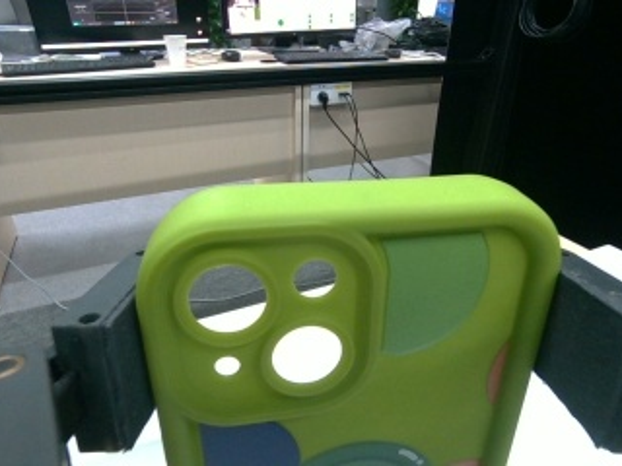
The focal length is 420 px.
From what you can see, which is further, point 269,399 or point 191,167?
point 191,167

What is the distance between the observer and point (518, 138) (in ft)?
4.366

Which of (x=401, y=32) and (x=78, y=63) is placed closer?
(x=78, y=63)

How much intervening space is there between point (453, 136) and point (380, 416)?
4.627ft

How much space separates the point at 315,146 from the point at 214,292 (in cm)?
69.8

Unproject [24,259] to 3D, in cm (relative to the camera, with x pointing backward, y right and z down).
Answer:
(-181.8, -124.6, 11.4)

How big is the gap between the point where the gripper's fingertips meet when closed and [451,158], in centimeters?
140.7

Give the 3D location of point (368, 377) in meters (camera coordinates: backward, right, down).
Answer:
(-0.084, 0.011, 0.029)

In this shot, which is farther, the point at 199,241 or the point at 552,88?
the point at 552,88

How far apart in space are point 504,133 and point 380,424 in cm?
143.4

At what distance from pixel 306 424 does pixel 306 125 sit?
161.5 cm

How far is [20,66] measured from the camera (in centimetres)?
133.0

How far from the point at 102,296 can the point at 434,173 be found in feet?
4.768

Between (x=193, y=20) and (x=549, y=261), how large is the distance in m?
1.882

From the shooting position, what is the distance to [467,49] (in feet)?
4.085

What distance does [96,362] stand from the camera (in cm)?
6.8

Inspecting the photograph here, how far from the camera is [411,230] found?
2.92 inches

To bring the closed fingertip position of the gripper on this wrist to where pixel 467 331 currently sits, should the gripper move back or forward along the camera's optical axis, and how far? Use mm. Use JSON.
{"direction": "back", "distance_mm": 29}

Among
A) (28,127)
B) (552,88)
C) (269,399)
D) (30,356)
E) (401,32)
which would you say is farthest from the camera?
(401,32)

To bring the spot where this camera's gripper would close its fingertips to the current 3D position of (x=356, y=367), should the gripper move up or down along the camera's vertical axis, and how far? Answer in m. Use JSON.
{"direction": "down", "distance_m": 0.019}

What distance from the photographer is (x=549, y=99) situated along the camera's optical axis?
3.942 ft

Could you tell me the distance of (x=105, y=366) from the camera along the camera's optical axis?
68mm

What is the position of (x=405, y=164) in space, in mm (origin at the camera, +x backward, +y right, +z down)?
(-2575, 574, -421)

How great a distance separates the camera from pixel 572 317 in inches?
3.12

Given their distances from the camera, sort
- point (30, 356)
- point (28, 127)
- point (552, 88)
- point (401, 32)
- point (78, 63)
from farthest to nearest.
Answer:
1. point (401, 32)
2. point (78, 63)
3. point (28, 127)
4. point (552, 88)
5. point (30, 356)

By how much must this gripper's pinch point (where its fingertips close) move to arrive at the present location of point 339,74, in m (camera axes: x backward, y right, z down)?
(-1.025, 0.067, -0.435)

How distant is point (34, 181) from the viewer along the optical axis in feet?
4.584
